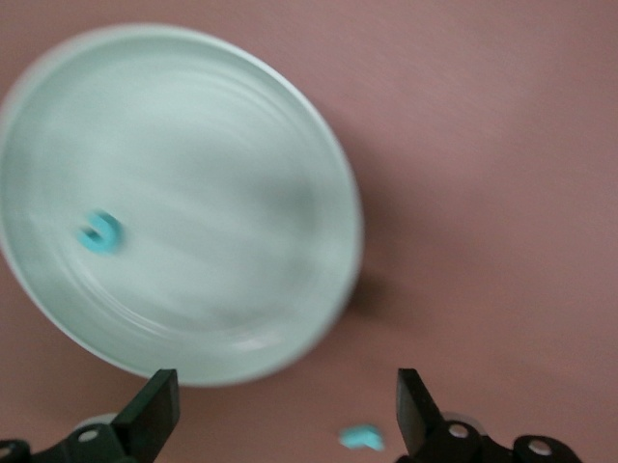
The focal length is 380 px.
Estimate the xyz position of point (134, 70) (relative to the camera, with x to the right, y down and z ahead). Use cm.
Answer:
(-8.9, -8.3, 18.7)

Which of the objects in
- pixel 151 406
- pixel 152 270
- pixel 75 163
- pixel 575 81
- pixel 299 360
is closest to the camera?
pixel 151 406

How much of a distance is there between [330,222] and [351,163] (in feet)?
0.115

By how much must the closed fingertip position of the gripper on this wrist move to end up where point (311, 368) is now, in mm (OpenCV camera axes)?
(10, 29, 91)

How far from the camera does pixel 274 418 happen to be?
0.271 meters

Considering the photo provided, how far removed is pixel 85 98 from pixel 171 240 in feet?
0.287

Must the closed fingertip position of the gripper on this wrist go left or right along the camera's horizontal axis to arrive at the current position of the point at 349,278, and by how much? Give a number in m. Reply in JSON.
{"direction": "right", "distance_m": 0.030}

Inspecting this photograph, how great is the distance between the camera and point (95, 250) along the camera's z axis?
22.6 cm

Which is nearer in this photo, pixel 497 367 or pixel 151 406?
pixel 151 406

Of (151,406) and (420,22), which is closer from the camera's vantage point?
(151,406)

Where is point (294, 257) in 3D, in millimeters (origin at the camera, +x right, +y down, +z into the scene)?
(-11, 13, 223)

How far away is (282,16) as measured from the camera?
0.188 m

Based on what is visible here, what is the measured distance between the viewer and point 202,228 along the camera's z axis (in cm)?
22.2

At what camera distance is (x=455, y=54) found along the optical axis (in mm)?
189

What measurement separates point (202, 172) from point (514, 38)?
176 millimetres

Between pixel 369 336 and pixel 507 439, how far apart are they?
5.18 inches

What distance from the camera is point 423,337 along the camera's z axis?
0.242 m

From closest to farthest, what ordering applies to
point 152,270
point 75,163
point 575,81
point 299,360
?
1. point 575,81
2. point 75,163
3. point 152,270
4. point 299,360

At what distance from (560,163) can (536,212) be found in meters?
0.029

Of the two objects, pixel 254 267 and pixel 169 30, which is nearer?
pixel 169 30

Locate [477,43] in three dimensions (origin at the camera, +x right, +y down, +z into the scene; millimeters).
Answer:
(83, -97, 187)

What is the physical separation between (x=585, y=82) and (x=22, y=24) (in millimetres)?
294

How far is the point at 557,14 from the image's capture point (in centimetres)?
18.1

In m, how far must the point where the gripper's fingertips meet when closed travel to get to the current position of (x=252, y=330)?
0.079

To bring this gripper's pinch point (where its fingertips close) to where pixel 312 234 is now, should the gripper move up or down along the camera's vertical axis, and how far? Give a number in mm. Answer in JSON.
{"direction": "up", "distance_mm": 63}

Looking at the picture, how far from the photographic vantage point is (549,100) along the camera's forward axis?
0.193 meters

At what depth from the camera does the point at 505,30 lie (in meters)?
0.184
